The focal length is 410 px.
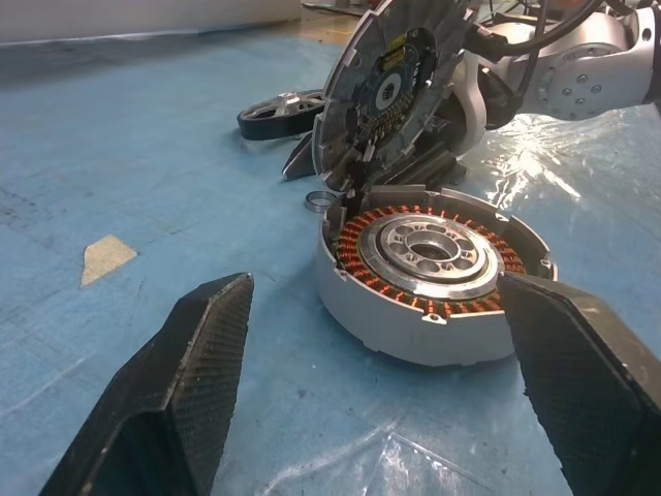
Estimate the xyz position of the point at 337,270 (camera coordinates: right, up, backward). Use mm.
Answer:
(2, -7, -143)

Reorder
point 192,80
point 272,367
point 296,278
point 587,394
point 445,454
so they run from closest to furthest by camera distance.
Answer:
point 587,394 → point 445,454 → point 272,367 → point 296,278 → point 192,80

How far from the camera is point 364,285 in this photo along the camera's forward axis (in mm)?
134

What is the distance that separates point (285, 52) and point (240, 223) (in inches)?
18.48

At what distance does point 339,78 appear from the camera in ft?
0.427

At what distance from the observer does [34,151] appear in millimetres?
273

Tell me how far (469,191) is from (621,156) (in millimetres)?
187

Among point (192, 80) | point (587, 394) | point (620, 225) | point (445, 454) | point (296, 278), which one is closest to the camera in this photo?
point (587, 394)

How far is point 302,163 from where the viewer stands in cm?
26.6

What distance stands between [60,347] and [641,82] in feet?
1.091

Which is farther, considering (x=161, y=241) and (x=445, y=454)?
(x=161, y=241)

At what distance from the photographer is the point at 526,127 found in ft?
1.300

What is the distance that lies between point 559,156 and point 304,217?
0.243 m

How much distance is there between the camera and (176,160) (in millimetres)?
275

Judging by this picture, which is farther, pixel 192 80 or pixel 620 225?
pixel 192 80

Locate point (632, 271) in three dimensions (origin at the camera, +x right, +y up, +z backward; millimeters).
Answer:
(159, -11, -213)

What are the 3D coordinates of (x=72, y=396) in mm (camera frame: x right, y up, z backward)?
(-85, -48, -131)

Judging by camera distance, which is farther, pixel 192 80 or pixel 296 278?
pixel 192 80

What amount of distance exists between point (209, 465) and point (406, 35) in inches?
5.67

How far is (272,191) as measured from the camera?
251mm

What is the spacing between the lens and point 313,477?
0.382ft

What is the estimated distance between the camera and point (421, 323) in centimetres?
13.0

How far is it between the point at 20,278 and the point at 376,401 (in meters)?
0.158
